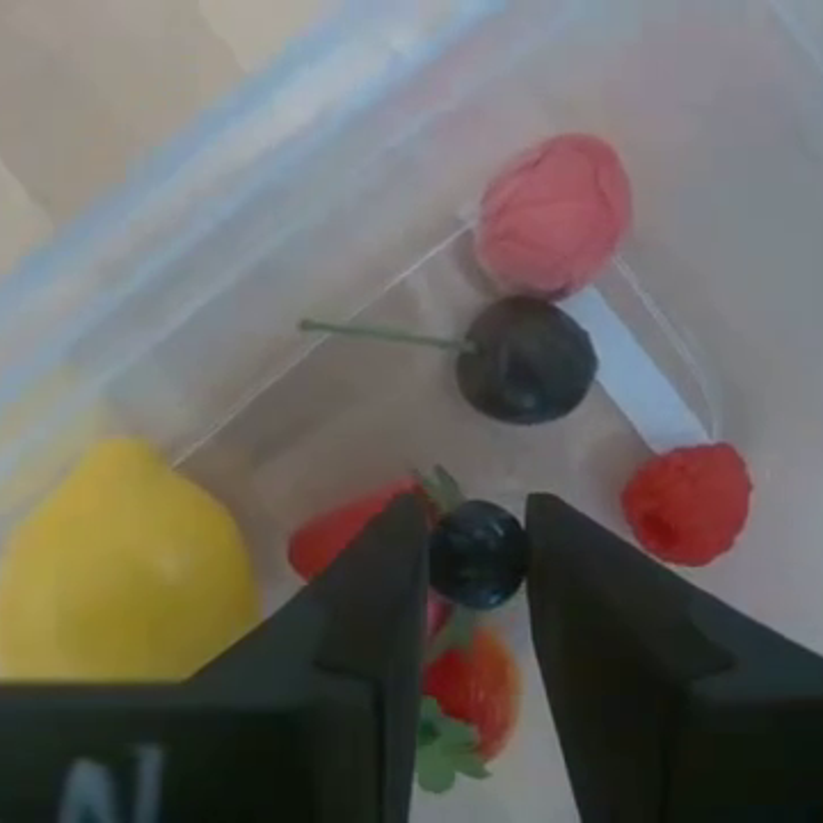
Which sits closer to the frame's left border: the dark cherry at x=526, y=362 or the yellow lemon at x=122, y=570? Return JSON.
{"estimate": "the yellow lemon"}
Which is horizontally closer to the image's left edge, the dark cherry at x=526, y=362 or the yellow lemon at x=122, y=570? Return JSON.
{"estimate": "the yellow lemon"}
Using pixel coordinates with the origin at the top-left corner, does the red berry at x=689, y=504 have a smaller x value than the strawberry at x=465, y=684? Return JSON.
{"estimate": "no"}
